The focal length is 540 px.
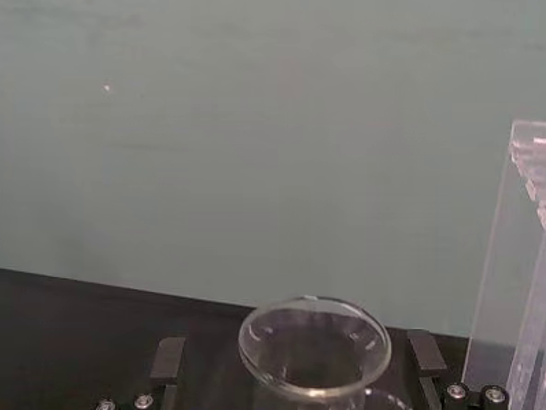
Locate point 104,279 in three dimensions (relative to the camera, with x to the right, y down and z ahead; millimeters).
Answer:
(-287, 125, 934)

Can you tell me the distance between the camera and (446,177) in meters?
0.716

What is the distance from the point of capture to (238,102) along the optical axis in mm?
731

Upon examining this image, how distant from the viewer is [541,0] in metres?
0.586

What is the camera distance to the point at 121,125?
788 mm

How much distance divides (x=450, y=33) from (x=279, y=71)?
217 millimetres

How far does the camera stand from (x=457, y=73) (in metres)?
0.646

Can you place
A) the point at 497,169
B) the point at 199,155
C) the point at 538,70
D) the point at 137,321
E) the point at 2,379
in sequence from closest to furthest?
the point at 2,379
the point at 137,321
the point at 538,70
the point at 497,169
the point at 199,155

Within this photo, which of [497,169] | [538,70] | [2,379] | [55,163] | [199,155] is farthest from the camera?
[55,163]

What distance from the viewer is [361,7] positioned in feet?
2.083

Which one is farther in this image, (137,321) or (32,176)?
(32,176)

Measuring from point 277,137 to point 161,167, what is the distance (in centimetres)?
18.9

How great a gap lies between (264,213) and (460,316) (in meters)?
0.334

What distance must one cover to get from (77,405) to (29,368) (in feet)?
0.168

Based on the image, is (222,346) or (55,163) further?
(55,163)

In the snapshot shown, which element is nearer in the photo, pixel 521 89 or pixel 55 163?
pixel 521 89

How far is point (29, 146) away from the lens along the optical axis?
2.751 feet

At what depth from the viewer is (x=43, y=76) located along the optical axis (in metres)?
0.777

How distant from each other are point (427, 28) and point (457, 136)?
0.475 ft

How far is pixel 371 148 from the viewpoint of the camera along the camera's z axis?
2.361 feet

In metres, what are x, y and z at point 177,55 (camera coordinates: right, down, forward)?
(-0.129, -0.203, 0.719)

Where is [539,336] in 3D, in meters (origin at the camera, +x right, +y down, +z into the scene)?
(0.115, 0.056, 0.235)

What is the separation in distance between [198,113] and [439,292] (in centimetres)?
44.1
